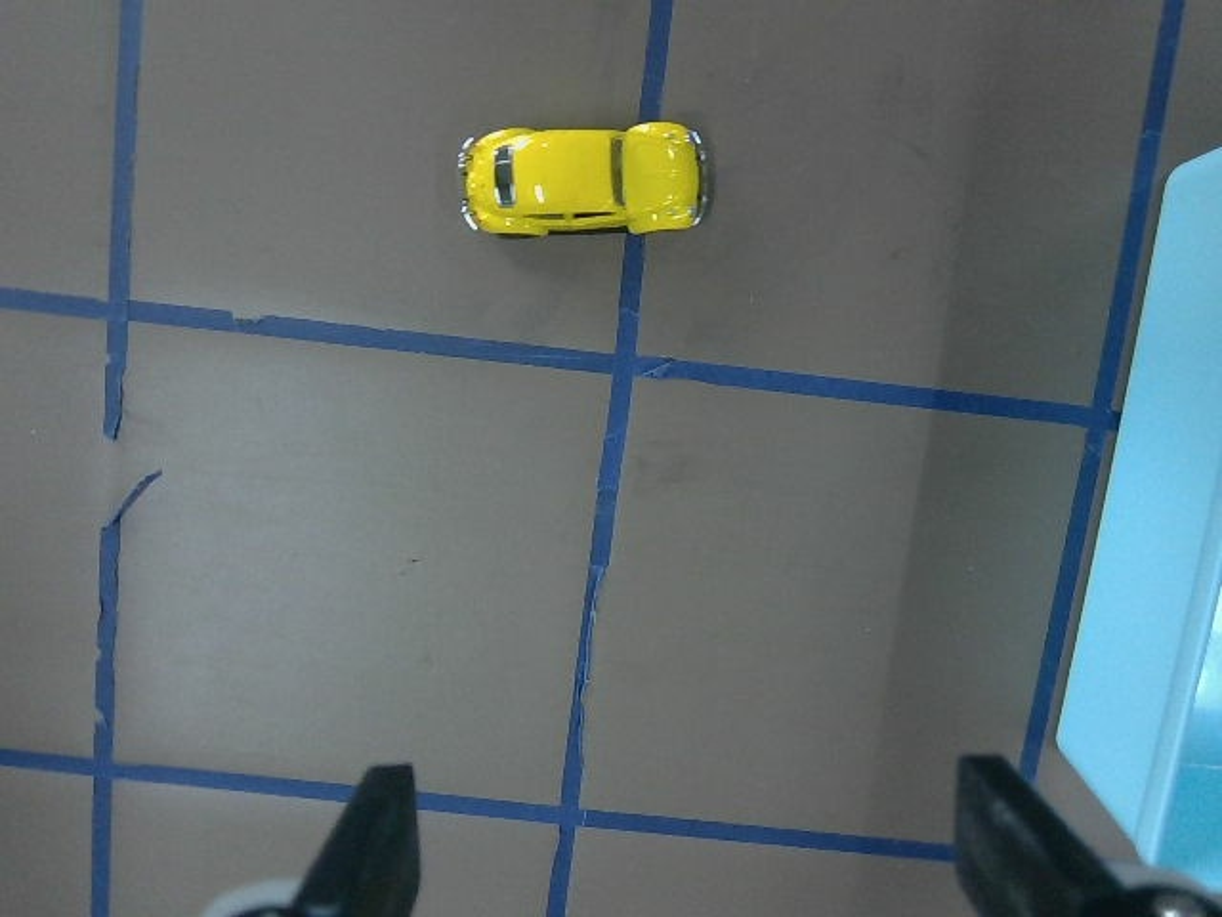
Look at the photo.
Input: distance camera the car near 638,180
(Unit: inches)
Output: 15.3 in or so.
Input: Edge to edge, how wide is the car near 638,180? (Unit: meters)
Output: Just about 0.043 m.
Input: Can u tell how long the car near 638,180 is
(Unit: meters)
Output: I'd put the car near 638,180 at 0.113 m.
